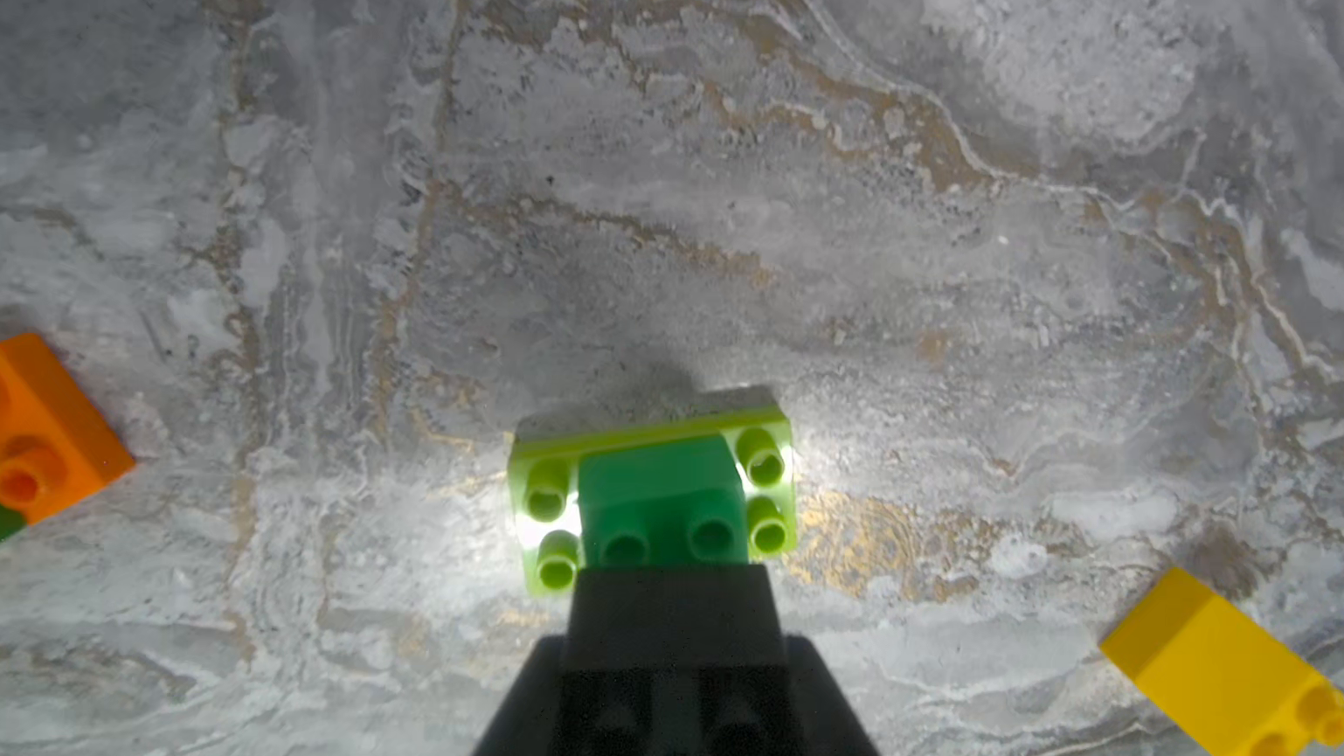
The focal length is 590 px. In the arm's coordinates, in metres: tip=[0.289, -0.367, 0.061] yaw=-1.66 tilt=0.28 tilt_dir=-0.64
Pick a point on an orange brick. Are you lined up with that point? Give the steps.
Orange brick: pixel (1, 398)
Going straight down, the gripper lands at: (679, 671)
Error right in the picture ≈ -0.124 m
Error up in the picture ≈ 0.035 m
Picture right, in the arm's axes = (cos(yaw), sin(yaw)) = (cos(-1.66), sin(-1.66)) = (-0.089, -0.996)
Picture up, in the arm's axes = (-sin(yaw), cos(yaw)) = (0.996, -0.089)
Move = error right · picture right + error up · picture up = -0.124 · (-0.089, -0.996) + 0.035 · (0.996, -0.089) = (0.046, 0.120) m
Target = tip + move = (0.289, -0.367) + (0.046, 0.120) = (0.335, -0.247) m
Length of the move = √(0.046² + 0.120²) = 0.129 m
Lined up (within 0.02 m)? 0.129 ≥ 0.02, so no
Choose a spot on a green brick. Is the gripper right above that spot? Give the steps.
Green brick: pixel (647, 482)
Going straight down, the gripper lands at: (679, 671)
Error right in the picture ≈ -0.003 m
Error up in the picture ≈ 0.019 m
Picture right, in the arm's axes = (cos(yaw), sin(yaw)) = (cos(-1.66), sin(-1.66)) = (-0.089, -0.996)
Picture up, in the arm's axes = (-sin(yaw), cos(yaw)) = (0.996, -0.089)
Move = error right · picture right + error up · picture up = -0.003 · (-0.089, -0.996) + 0.019 · (0.996, -0.089) = (0.019, 0.001) m
Target = tip + move = (0.289, -0.367) + (0.019, 0.001) = (0.308, -0.366) m
Length of the move = √(0.019² + 0.001²) = 0.019 m
Lined up (within 0.02 m)? 0.019 < 0.02, so yes
